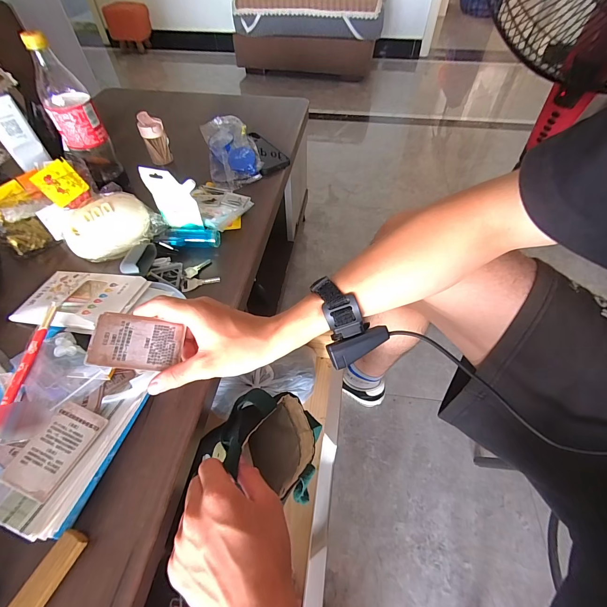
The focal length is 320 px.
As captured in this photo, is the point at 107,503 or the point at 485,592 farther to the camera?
the point at 485,592

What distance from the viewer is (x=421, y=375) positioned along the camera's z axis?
0.854 metres

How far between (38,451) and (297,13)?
242.7 cm

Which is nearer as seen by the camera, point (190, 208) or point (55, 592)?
point (55, 592)

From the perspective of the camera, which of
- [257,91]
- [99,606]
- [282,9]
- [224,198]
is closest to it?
[99,606]

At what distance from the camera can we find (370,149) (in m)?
1.629

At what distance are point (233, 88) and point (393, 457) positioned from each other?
2.488m

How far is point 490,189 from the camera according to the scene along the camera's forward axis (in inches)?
11.40

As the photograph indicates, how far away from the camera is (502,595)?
23.57 inches

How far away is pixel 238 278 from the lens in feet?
1.718

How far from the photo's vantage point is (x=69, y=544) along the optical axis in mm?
285

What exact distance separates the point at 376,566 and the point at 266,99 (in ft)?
3.865

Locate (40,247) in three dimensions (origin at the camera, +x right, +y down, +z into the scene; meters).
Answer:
(-0.446, -0.095, 0.538)

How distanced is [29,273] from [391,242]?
58.4cm

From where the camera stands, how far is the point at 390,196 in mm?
1348

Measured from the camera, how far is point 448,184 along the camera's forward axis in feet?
4.611

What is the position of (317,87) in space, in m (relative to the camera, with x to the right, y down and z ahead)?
(0.094, -1.417, 2.081)

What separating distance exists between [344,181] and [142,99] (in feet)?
2.776

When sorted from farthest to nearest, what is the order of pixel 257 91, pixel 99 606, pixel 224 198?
pixel 257 91
pixel 224 198
pixel 99 606

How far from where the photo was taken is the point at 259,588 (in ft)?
0.746

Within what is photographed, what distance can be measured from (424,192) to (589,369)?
119.8cm

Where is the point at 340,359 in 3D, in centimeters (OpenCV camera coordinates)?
(4.1, 6.2, 35.0)

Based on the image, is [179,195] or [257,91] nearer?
[179,195]
